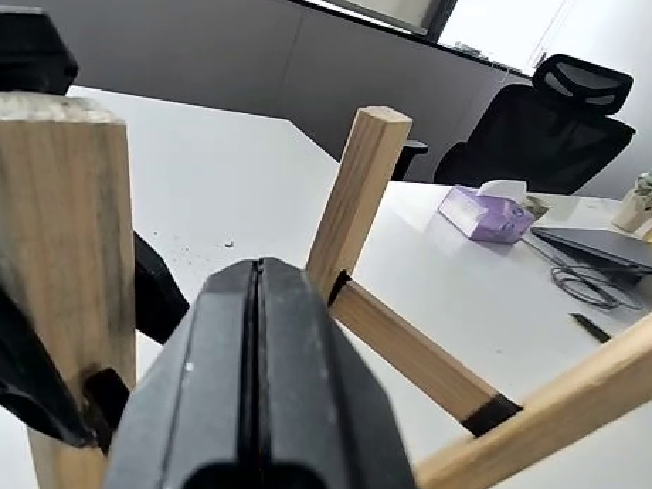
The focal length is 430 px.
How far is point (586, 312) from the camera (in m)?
0.646
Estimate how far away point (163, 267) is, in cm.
16.2
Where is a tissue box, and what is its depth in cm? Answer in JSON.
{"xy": [485, 217], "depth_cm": 72.8}
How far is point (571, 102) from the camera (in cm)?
152.7
